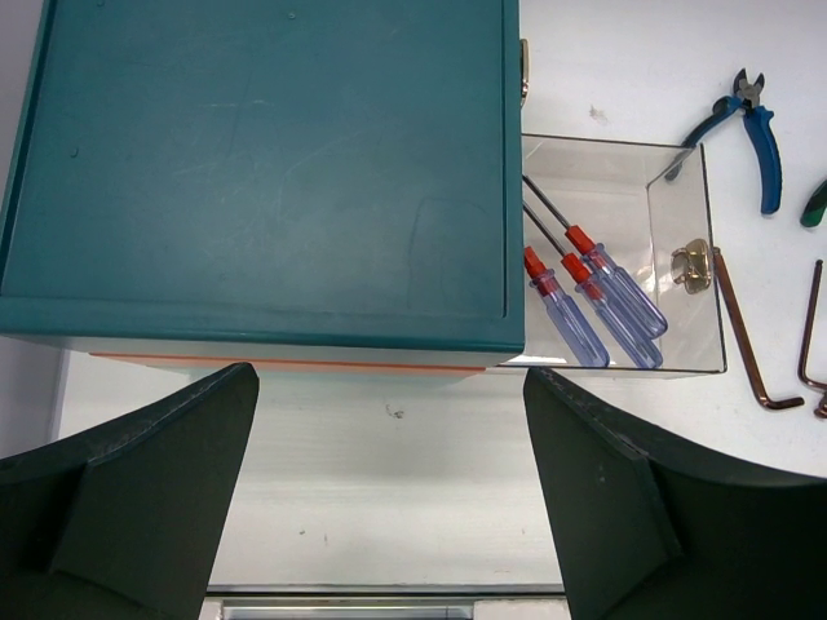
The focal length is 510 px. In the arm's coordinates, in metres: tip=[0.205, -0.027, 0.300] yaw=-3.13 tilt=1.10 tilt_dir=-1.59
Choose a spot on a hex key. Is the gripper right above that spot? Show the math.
Hex key: at (739, 332)
Spot straight below the gripper: (380, 409)
Gap right in the image ~ 0.328 m
Gap up in the image ~ 0.070 m
Image right, in the arm's axes = (cos(yaw), sin(yaw)) = (cos(-3.13), sin(-3.13)) = (-1.000, -0.012)
Image up, in the arm's axes = (-sin(yaw), cos(yaw)) = (0.012, -1.000)
Move = gap right * image right + gap up * image up = 0.328 * (-1.000, -0.012) + 0.070 * (0.012, -1.000) = (-0.327, -0.074) m
Target = tip + move = (0.205, -0.027) + (-0.327, -0.074) = (-0.122, -0.101) m
Distance to move = sqrt((-0.327)**2 + (-0.074)**2) = 0.335 m
Lined up (within 0.02 m)? 0.335 >= 0.02, so no
